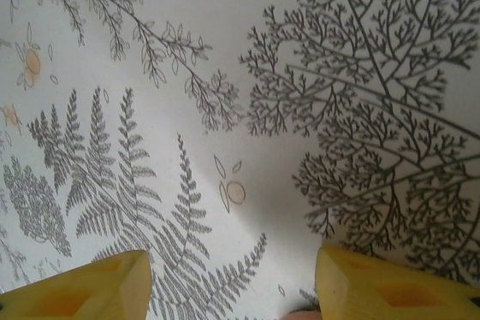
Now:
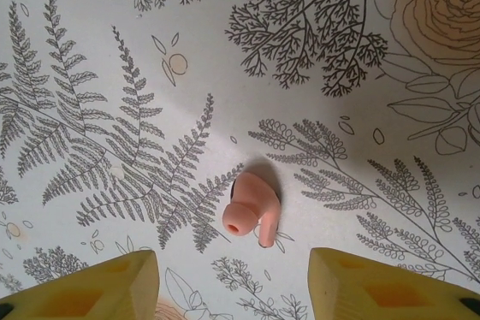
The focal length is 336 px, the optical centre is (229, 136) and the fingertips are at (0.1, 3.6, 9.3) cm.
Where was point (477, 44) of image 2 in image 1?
out of view
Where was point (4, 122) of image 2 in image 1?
[73, 186]
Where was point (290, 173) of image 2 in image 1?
out of view
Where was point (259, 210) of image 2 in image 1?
out of view
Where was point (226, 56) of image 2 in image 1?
[289, 202]
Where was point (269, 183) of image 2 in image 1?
out of view
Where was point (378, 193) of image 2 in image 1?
out of view
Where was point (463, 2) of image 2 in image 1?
out of view
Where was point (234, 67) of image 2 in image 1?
[296, 216]
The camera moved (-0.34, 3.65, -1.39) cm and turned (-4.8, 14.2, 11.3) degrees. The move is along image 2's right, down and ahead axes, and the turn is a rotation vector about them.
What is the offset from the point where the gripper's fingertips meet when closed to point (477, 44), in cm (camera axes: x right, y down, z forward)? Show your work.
In image 1: out of view, so can't triangulate
Depth by eye ≈ 9.1 cm
Right of the camera = (x − centre x) × depth / focal length = (477 − 229) × 9.1 / 336 = 6.7 cm
Down from the camera = (y − centre y) × depth / focal length = (44 − 136) × 9.1 / 336 = -2.5 cm
From the fingertips = (right, down, depth) − fingertips = (6.7, -2.5, 9.1) − (0.1, 3.6, 9.3) = (6.6, -6.1, -0.2) cm
Is that point where the fingertips would close? no
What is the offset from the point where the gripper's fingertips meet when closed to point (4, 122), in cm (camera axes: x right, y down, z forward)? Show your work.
In image 1: (73, 186)
Lens distortion: small
With the camera's turn undone = (73, 186) rotated by (4.8, -14.2, -11.3) degrees = (-27, 206)
Shift in y = 206 − 122 = 84 px
Pixels from centre = 206 − 136 = 70 px
Depth = (focal length × move down − pixels from centre × move ahead) / shift = (336 × 3.65 − 70 × (-1.39)) / 84 = (1226.4 − (-97.3)) / 84 = 1323.7 / 84 = 15.8 cm
Right of the camera = (x − centre x) × depth / focal length = (4 − 229) × 15.8 / 336 = -10.6 cm
Down from the camera = (y − centre y) × depth / focal length = (122 − 136) × 15.8 / 336 = -0.7 cm
From the fingertips = (right, down, depth) − fingertips = (-10.6, -0.7, 15.8) − (0.1, 3.6, 9.3) = (-10.7, -4.3, 6.5) cm
Is that point where the fingertips would close? no
